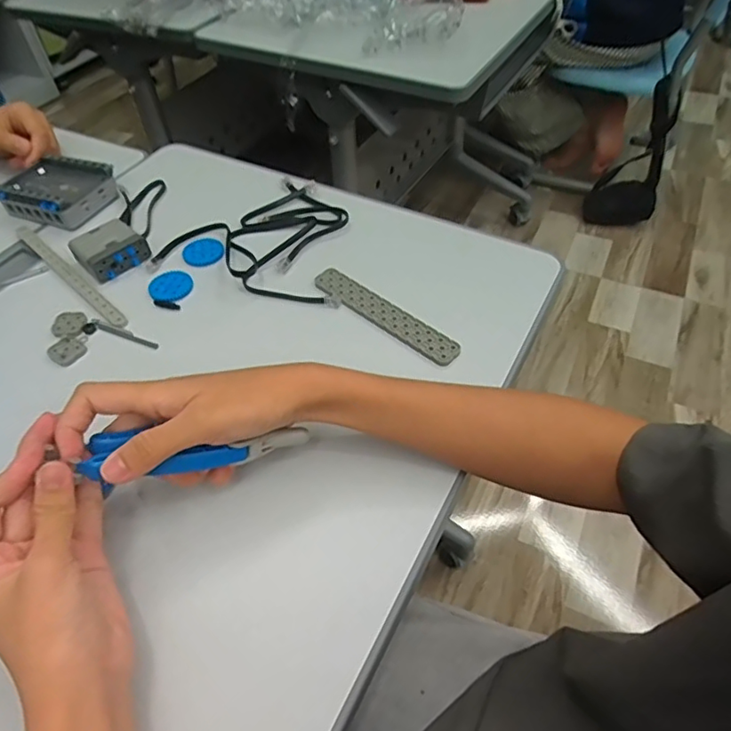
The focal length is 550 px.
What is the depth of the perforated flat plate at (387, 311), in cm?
47.7
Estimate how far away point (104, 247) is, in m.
0.515
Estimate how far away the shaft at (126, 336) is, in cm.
47.0
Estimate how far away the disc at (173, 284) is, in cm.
50.6
